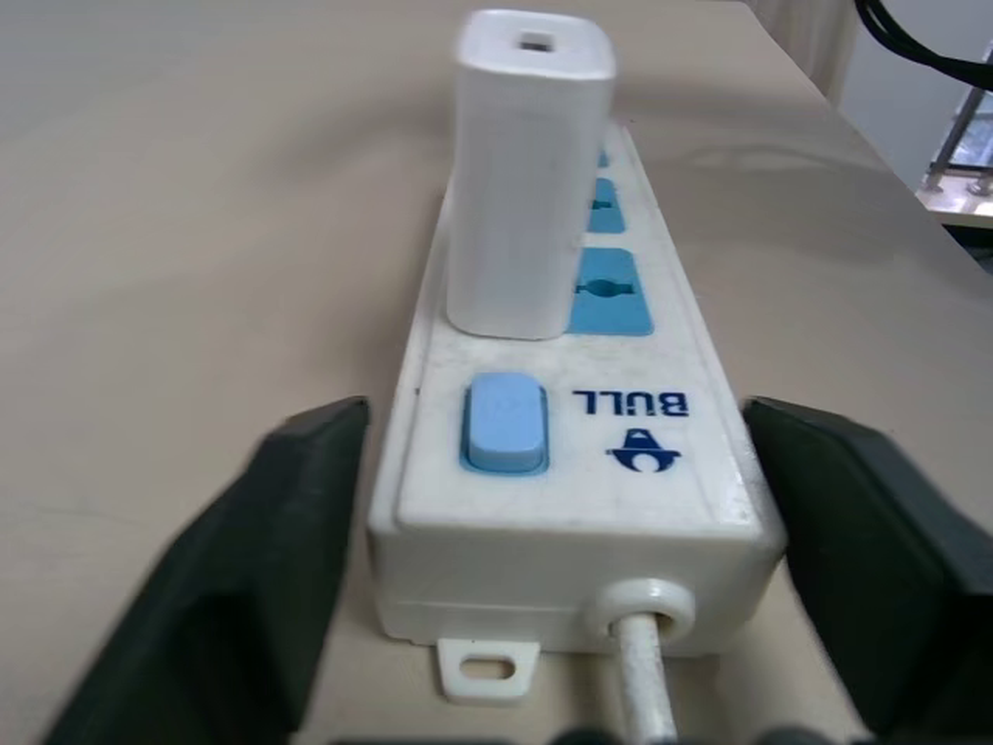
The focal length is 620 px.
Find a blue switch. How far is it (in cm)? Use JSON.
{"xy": [506, 421], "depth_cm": 9.2}
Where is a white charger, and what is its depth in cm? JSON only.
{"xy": [528, 169], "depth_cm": 8.7}
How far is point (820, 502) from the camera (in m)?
0.078
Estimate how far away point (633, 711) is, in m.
0.080
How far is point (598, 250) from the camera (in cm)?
13.4
